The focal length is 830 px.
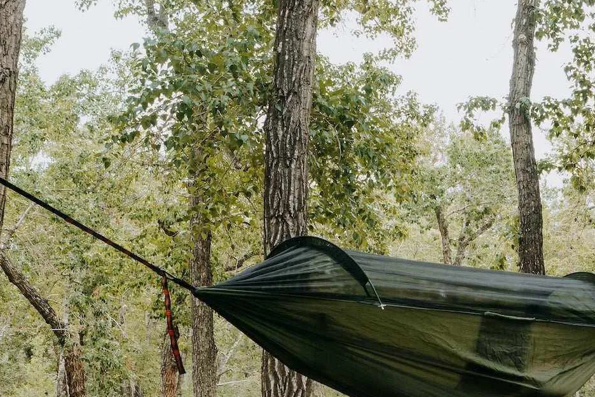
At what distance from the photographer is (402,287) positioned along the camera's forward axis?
165 inches

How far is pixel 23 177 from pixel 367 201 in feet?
27.8

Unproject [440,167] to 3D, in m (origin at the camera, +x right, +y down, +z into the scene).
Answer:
(3.87, -0.85, 22.15)

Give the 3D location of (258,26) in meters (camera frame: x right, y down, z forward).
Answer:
(-0.45, -2.09, 10.47)

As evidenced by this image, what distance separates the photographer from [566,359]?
14.7 ft

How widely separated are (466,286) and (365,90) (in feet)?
22.8

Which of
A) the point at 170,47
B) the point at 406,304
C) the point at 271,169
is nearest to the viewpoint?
the point at 406,304

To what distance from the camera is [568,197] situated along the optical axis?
55.2 feet

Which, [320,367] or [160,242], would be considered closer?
[320,367]

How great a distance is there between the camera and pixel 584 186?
1346 cm

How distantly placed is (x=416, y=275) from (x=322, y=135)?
6885mm

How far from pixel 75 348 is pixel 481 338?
1527 cm

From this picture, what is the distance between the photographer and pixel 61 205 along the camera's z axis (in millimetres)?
17641

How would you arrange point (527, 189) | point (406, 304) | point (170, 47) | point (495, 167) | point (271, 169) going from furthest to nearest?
1. point (495, 167)
2. point (527, 189)
3. point (170, 47)
4. point (271, 169)
5. point (406, 304)

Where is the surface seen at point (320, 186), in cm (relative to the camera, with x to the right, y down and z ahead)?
(33, -17, 1154)

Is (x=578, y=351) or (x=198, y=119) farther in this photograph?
(x=198, y=119)

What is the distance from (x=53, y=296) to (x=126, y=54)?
7084 mm

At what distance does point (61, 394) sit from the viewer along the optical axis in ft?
99.8

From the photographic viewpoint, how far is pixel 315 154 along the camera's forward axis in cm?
1125

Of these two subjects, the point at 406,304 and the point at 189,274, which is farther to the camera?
the point at 189,274

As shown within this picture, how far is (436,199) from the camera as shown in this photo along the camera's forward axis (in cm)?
2073

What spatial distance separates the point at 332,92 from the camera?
11.0 m

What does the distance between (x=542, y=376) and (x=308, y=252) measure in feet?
4.77
